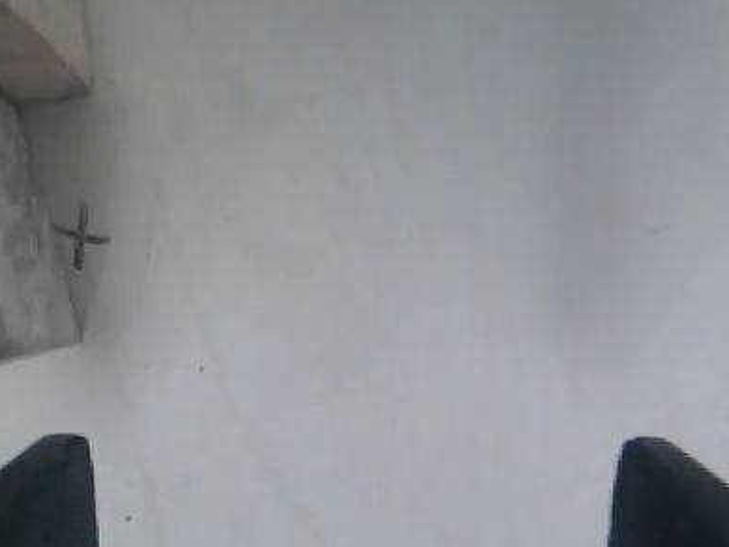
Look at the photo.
**Question:** Depth of the point at (714, 34) from the viewer?
**Answer:** Approx. 15.2 cm.

**Question:** Give the depth of the point at (510, 253) relative to the camera.
**Answer:** Approx. 14.8 cm.

**Question:** depth from camera for the point at (409, 512)
**Answer:** Approx. 14.6 cm.

**Question:** Estimate the distance between the camera and the point at (25, 115).
**Answer:** Approx. 14.4 cm.

**Question:** Give the depth of the point at (394, 102) relative to the camera.
**Answer:** Approx. 14.8 cm.

**Question:** 6 cm: is the point at (89, 10) farther than that from the camera? Answer yes or no.
**Answer:** Yes.

